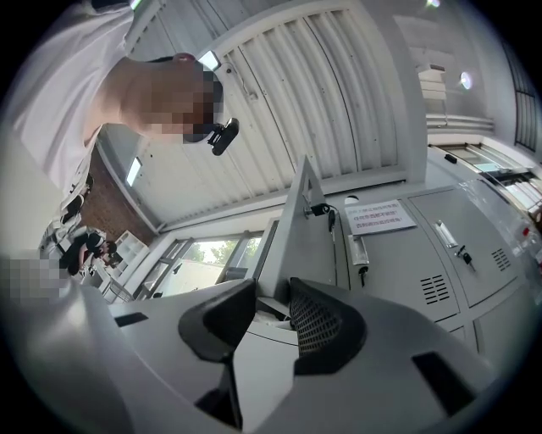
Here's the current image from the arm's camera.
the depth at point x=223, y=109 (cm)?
around 116.2 cm
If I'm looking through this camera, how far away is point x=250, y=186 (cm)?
around 178.9 cm
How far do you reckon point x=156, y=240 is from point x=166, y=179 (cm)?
around 210.4 cm
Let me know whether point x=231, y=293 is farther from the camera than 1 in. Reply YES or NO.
YES
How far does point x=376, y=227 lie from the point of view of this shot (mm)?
around 333 mm
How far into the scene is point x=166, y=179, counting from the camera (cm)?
around 210.5 cm
